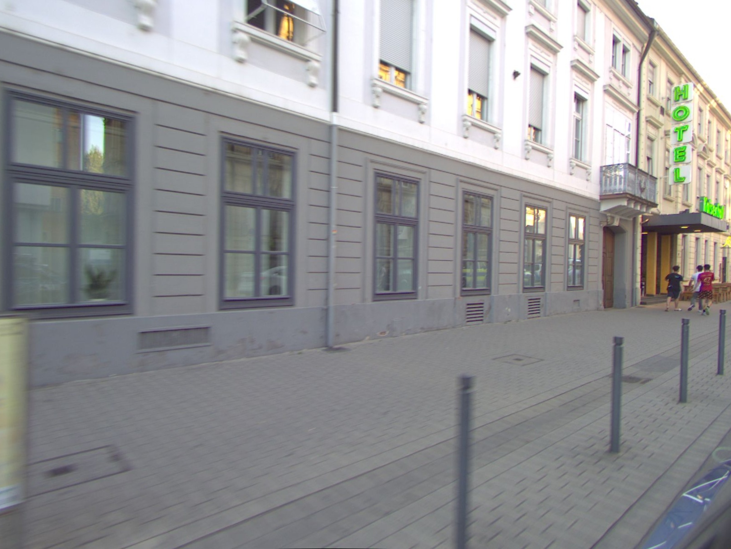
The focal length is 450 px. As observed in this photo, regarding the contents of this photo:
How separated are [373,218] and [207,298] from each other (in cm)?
367

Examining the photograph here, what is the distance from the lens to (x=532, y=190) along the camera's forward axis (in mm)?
13267

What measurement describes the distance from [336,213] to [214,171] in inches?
90.6

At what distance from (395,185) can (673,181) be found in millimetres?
20841

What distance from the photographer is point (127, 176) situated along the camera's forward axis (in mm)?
5579

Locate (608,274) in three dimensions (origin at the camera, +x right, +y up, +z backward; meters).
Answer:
(9.63, -0.01, -18.78)

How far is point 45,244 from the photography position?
16.4ft

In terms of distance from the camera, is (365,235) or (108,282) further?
(365,235)

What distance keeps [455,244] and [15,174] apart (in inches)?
334

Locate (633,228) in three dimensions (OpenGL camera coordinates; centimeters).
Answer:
(1094, 183, -1945)

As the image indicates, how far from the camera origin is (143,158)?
5.70 metres

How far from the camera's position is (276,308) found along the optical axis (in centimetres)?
720

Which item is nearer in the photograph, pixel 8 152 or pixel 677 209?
pixel 8 152

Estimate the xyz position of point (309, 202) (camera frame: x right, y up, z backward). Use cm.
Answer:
(-96, 117, -764)

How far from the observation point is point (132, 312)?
5655 millimetres

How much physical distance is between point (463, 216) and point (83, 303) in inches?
390

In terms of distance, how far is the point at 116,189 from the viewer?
18.1 ft

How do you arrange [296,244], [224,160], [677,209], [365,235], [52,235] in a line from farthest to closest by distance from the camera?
[677,209] → [365,235] → [296,244] → [224,160] → [52,235]

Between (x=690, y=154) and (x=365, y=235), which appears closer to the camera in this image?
(x=365, y=235)

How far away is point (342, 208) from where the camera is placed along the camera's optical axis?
8.21 metres

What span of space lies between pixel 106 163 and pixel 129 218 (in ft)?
3.18

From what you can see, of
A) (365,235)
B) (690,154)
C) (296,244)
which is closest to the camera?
(296,244)

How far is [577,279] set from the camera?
15783 mm
